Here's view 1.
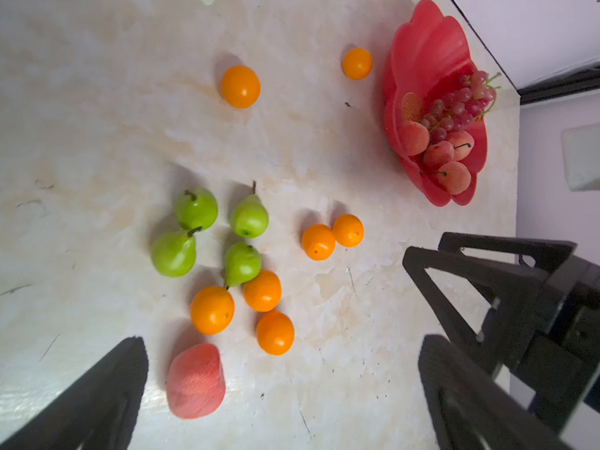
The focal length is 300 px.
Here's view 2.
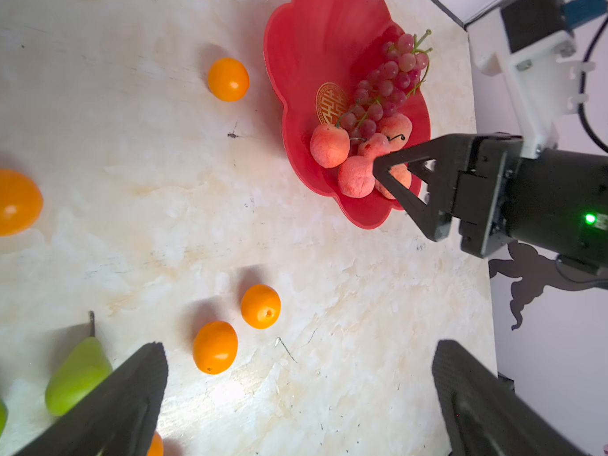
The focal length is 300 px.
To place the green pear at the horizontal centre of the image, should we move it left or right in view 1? Right
